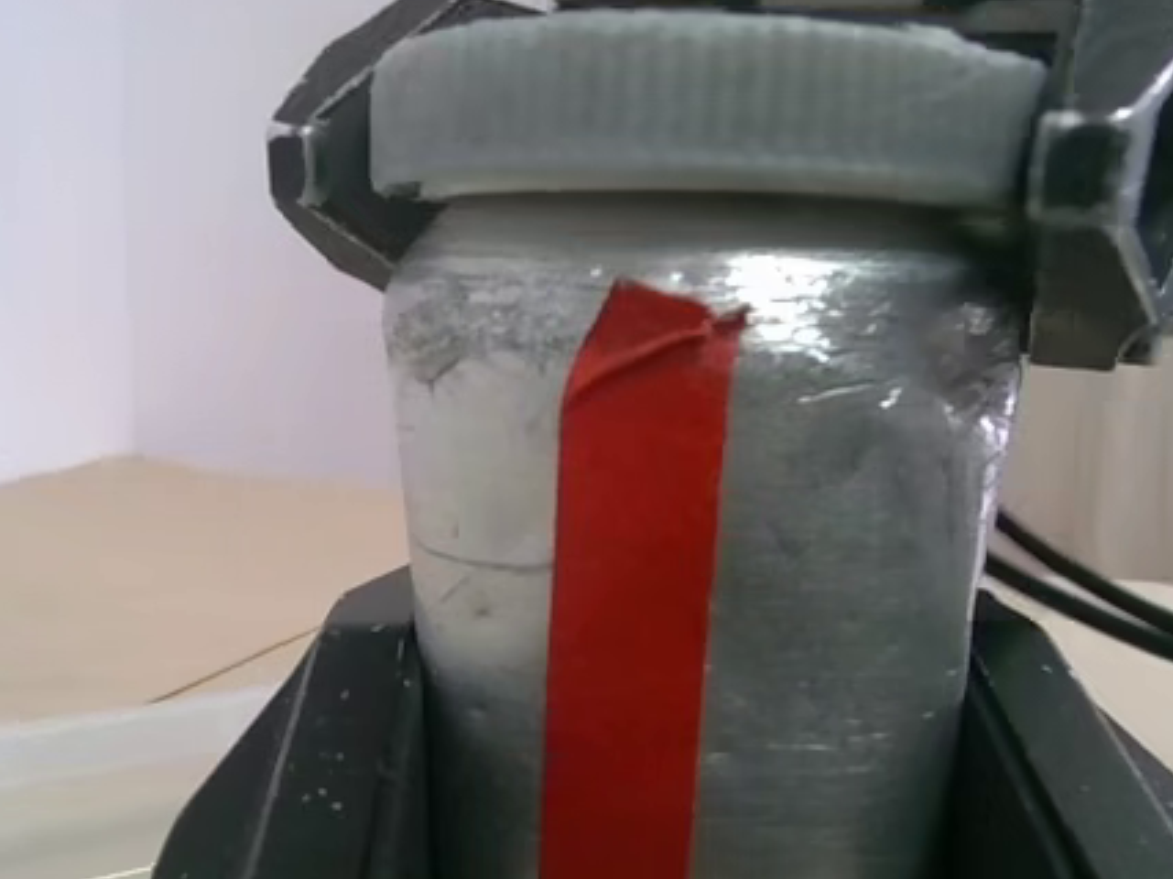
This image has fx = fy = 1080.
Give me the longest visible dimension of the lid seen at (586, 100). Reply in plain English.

Around 0.039 m, longest side.

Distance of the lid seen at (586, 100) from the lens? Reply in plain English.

Roughly 0.060 m from the viewpoint.

